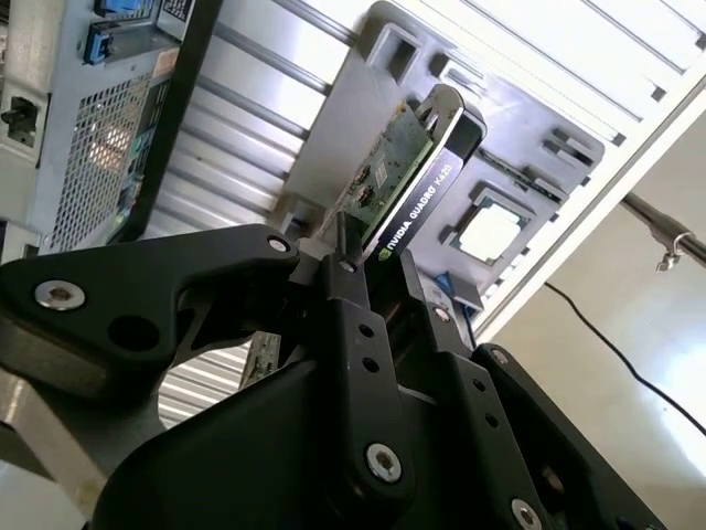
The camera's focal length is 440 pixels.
1. The point at <38, 313> is how far from the camera in centimeters?
Approx. 6.0 centimeters.
2. The gpu at <416, 182> is how far from the camera in centimeters?
Approx. 13.1 centimeters.
3. The point at <295, 187> is how far from the camera in centimeters?
Approx. 36.8 centimeters.
4. The point at <207, 426> is how far from the camera in centimeters?
Approx. 6.2 centimeters.
5. The point at <299, 95> is how far from the camera in centimeters?
Approx. 33.3 centimeters.
6. The point at <276, 65> is how far from the camera in centimeters?
Approx. 32.2 centimeters.
